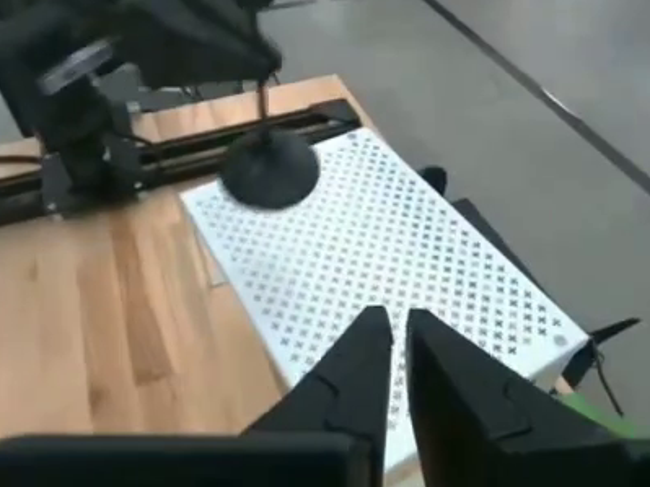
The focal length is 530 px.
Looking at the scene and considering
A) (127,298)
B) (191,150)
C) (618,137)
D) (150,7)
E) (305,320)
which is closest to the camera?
(150,7)

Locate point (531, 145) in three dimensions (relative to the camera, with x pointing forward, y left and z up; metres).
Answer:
(2.177, -0.870, 0.411)

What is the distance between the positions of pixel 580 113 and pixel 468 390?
8.572ft

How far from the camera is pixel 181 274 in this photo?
63.0 cm

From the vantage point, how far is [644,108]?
7.747 feet

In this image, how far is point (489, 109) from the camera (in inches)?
92.91

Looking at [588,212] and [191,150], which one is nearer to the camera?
[191,150]

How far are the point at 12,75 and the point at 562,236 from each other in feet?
5.73

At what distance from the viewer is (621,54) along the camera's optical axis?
106.00 inches

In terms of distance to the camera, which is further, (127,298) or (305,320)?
(127,298)

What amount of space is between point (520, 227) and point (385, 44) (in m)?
1.37

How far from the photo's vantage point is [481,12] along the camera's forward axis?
3007 millimetres

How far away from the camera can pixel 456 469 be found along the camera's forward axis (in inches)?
2.74

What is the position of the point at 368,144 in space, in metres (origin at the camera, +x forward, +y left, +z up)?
(0.567, -0.048, 0.107)

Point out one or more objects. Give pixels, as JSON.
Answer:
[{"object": "black candle stick holder", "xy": [266, 147]}]

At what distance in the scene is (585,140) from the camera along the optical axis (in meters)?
2.20

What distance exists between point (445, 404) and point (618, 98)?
2.80 m

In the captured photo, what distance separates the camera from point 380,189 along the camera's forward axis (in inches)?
20.51
